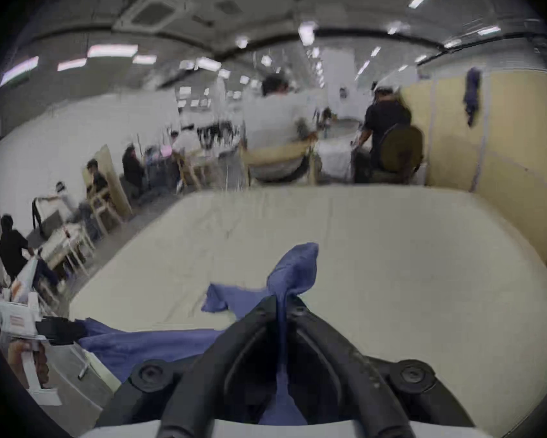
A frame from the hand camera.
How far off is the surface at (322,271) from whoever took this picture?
48 centimeters
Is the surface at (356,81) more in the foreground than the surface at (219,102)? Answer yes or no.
Yes
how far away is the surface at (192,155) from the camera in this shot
297 centimeters
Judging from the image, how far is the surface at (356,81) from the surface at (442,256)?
658 centimeters
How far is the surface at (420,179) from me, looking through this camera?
167 centimeters
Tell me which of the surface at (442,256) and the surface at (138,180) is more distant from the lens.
The surface at (138,180)
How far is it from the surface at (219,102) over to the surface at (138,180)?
547 centimeters
